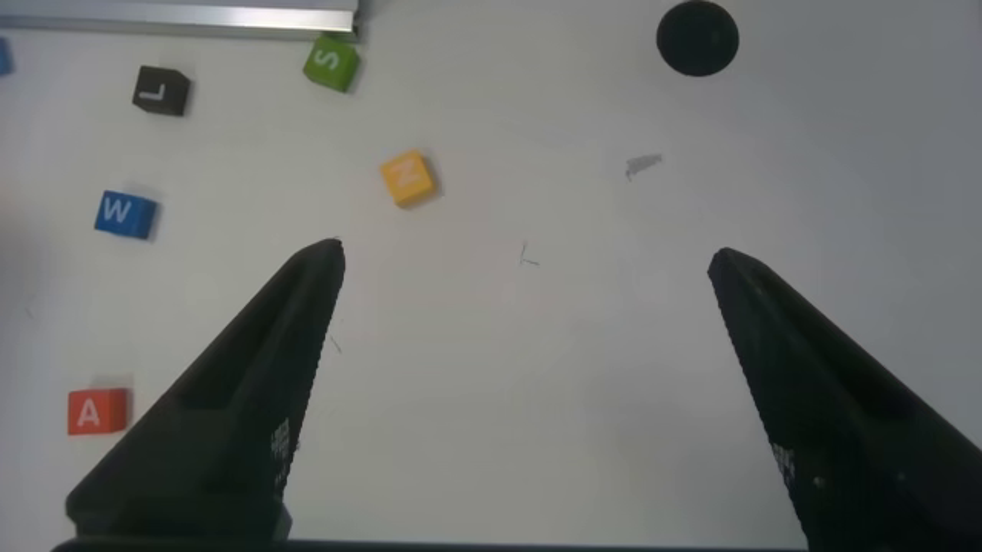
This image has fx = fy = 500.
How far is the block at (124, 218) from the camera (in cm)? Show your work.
True span ~ 2.9 cm
Opposite edges: (120, 235), (131, 195)
Apparent span = sqrt((131 - 120)**2 + (235 - 195)**2) = 41 px
Distance from the camera = focal length * true span / apparent span = 500 * 2.9 / 41 = 35.4 cm
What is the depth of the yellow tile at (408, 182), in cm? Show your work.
True span ~ 3.3 cm
Opposite edges: (397, 156), (417, 200)
Apparent span = sqrt((417 - 397)**2 + (200 - 156)**2) = 48 px
Distance from the camera = focal length * true span / apparent span = 500 * 3.3 / 48 = 34.4 cm
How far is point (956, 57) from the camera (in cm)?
35.3
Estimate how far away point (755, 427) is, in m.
0.33
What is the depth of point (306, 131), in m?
0.36
